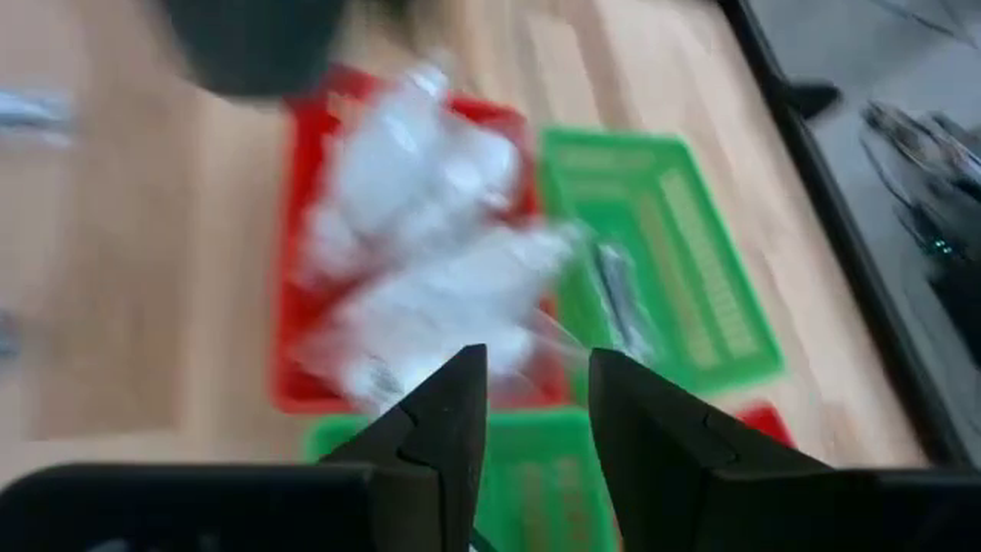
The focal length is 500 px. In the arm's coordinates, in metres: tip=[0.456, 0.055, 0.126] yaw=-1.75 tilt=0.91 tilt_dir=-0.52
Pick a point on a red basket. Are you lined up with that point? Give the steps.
Red basket: pixel (325, 114)
Where the gripper would land if it went straight down: (390, 451)
Error right in the image ≈ -0.054 m
Error up in the image ≈ 0.132 m
Image right, in the arm's axes = (cos(yaw), sin(yaw)) = (cos(-1.75), sin(-1.75)) = (-0.178, -0.984)
Image up, in the arm's axes = (-sin(yaw), cos(yaw)) = (0.984, -0.178)
Move = error right * image right + error up * image up = -0.054 * (-0.178, -0.984) + 0.132 * (0.984, -0.178) = (0.140, 0.030) m
Goal = tip + move = (0.456, 0.055) + (0.140, 0.030) = (0.596, 0.085) m
Length of the move = sqrt(0.140^2 + 0.030^2) = 0.143 m
Lined up (within 0.02 m)? 0.143 >= 0.02, so no
